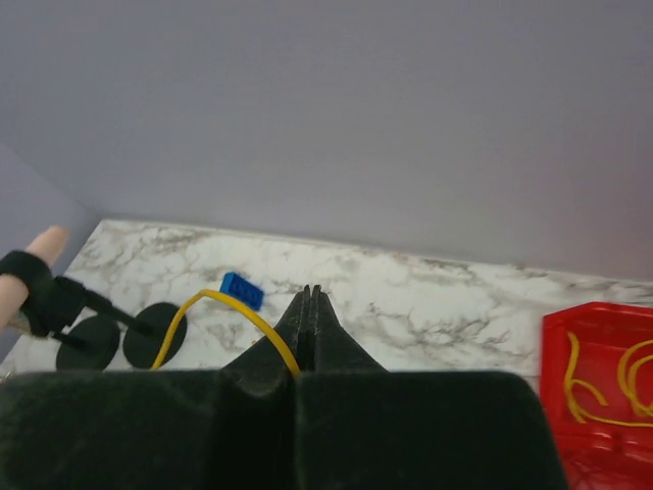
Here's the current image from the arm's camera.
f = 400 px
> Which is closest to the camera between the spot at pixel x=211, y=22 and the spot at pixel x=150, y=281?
The spot at pixel x=211, y=22, I think.
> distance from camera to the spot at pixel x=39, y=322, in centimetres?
The depth is 43.9cm.
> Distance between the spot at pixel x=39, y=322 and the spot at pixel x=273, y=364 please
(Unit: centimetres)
Looks like 47.5cm.
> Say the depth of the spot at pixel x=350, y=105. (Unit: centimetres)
Roughly 38.0cm from the viewpoint.
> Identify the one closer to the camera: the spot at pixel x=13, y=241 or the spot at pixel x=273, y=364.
The spot at pixel x=273, y=364.
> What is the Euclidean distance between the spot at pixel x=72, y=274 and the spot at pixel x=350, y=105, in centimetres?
roughly 69.6cm
